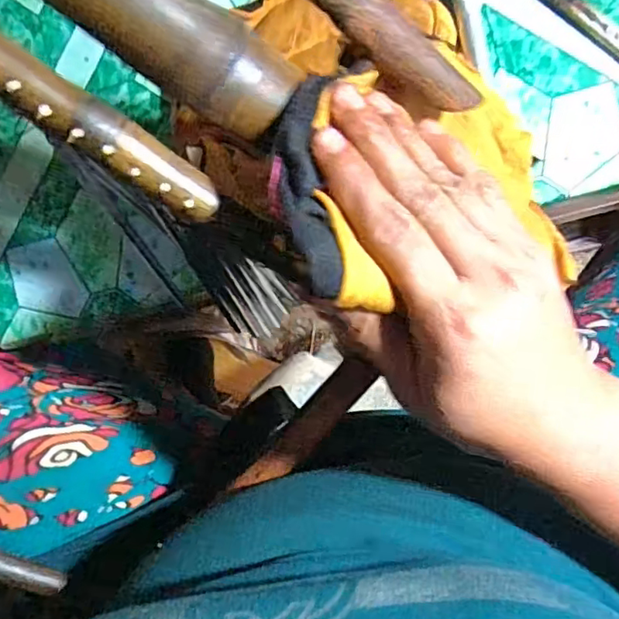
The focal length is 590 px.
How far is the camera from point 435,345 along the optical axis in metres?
0.19

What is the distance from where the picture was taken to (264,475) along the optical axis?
12.41 inches

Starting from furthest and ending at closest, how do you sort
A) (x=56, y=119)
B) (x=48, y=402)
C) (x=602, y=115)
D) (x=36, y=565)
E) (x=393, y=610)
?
(x=48, y=402)
(x=36, y=565)
(x=602, y=115)
(x=56, y=119)
(x=393, y=610)

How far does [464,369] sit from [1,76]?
17.8 cm

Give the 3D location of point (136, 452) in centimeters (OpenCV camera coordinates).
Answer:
(-11.5, 9.6, 39.6)

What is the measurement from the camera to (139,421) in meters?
0.41

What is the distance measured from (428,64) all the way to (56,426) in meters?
0.31

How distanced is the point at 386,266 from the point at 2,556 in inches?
11.69

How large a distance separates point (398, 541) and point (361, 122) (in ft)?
0.58

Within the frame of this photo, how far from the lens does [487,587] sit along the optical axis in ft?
0.62

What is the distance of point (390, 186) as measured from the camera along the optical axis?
20.8 centimetres

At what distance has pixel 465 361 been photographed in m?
0.19

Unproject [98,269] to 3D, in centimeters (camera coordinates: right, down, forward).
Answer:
(-12.3, -2.3, 35.3)

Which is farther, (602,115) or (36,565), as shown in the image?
(36,565)

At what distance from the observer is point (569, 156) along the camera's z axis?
311 mm

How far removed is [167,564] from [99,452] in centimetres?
13.3

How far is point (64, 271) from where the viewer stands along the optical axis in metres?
0.36

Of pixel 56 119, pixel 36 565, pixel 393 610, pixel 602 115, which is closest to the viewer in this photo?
pixel 393 610

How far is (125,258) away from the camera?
1.142 ft

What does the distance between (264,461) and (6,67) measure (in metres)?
0.21

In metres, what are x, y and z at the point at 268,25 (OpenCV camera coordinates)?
(-0.022, -0.155, 0.328)

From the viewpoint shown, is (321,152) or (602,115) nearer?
(321,152)

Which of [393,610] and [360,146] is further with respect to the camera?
[360,146]
